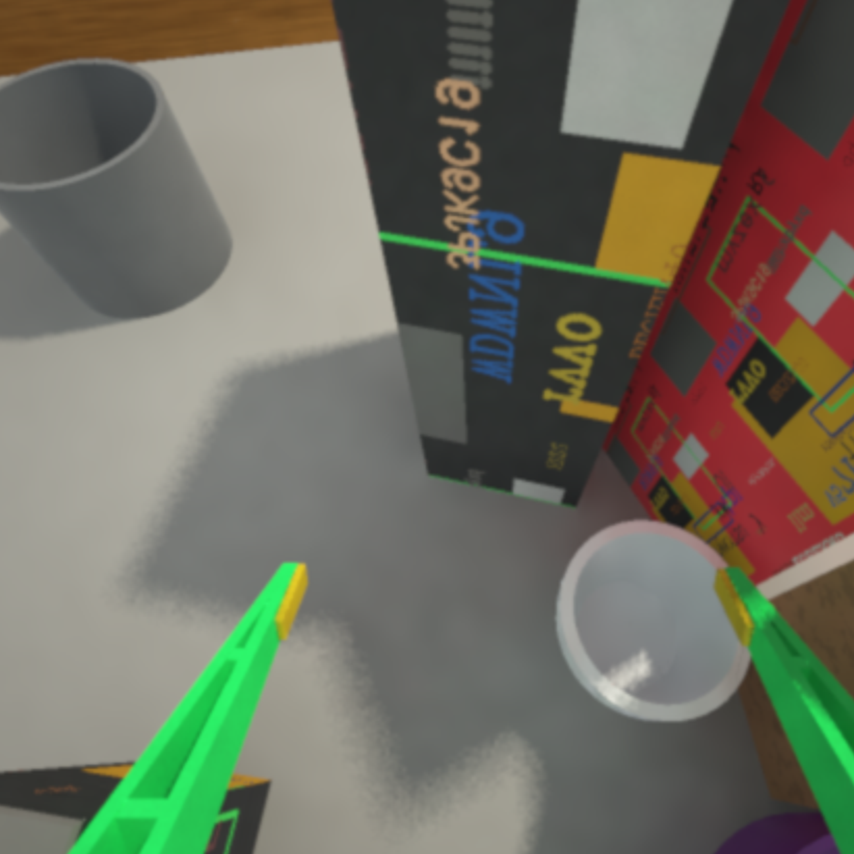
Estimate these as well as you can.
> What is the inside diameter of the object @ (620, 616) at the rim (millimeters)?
about 45 mm
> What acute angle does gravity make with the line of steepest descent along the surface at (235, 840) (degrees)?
about 0°
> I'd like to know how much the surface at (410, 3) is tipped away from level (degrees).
about 90°
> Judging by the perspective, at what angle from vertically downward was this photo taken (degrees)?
about 27°
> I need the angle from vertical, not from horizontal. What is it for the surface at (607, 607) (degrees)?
about 90°
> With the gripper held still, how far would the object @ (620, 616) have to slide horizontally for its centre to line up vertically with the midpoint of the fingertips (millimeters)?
about 42 mm
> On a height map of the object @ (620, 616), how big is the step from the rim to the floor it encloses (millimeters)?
about 38 mm
